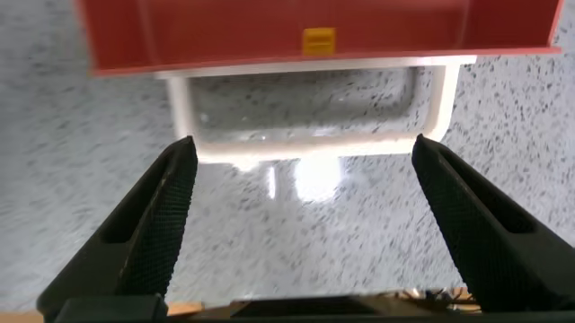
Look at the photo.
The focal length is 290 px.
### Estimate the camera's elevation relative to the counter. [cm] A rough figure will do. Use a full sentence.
The camera is 19 centimeters above the counter.

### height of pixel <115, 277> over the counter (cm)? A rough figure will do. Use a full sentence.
Measured up from the counter, pixel <115, 277> is at 14 centimeters.

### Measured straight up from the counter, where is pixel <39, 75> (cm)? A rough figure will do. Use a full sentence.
Pixel <39, 75> is 0 centimeters above the counter.

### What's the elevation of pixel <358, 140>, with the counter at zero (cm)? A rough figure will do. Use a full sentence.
Measured up from the counter, pixel <358, 140> is at 3 centimeters.

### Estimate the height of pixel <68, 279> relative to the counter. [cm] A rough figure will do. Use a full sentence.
Pixel <68, 279> is 14 centimeters above the counter.

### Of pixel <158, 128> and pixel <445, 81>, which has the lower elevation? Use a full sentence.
The one that's lower is pixel <158, 128>.

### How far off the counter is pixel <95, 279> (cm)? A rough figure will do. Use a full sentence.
Pixel <95, 279> is 14 centimeters above the counter.

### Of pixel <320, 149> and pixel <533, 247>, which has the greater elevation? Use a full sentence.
Of pixel <320, 149> and pixel <533, 247>, pixel <533, 247> is higher.

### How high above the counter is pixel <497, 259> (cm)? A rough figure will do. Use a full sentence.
Relative to the counter, the height of pixel <497, 259> is 13 centimeters.

